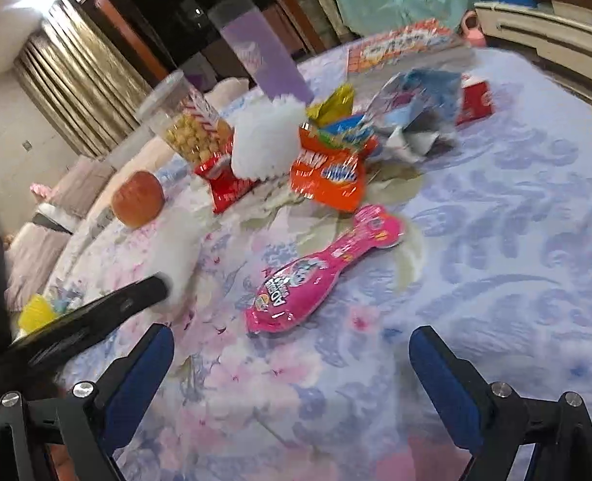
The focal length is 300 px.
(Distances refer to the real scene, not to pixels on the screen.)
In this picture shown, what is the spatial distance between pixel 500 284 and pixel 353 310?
75 mm

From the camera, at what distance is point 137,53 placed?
2.05 metres

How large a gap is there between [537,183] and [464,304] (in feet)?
0.28

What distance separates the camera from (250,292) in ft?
0.65

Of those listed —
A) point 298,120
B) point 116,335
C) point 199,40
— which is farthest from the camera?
point 199,40

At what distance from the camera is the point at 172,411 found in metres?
0.16

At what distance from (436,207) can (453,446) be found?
0.415ft

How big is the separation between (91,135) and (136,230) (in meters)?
2.72

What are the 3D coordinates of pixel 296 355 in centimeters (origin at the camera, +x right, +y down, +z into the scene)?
(0.1, 6.0, 14.9)

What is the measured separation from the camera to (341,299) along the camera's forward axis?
0.16 metres

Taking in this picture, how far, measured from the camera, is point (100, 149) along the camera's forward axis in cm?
238.5

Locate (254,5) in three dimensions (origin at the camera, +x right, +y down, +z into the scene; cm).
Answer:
(-5.3, -31.3, 30.5)

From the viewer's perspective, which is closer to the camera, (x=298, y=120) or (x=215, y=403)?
(x=215, y=403)

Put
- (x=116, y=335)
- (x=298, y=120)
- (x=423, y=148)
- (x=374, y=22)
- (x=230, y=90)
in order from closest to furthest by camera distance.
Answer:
(x=423, y=148) < (x=298, y=120) < (x=116, y=335) < (x=374, y=22) < (x=230, y=90)

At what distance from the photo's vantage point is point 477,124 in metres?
0.18

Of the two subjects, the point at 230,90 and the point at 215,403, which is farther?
the point at 230,90

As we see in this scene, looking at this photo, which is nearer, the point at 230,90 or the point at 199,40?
the point at 230,90

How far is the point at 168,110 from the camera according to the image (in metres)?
0.38

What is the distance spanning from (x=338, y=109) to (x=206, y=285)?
0.627 feet

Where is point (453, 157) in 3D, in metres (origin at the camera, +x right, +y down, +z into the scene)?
(0.106, -0.055, 0.175)

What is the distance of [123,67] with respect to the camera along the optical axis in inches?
76.84

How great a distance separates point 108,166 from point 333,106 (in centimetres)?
266.7

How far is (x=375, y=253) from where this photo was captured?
0.17m
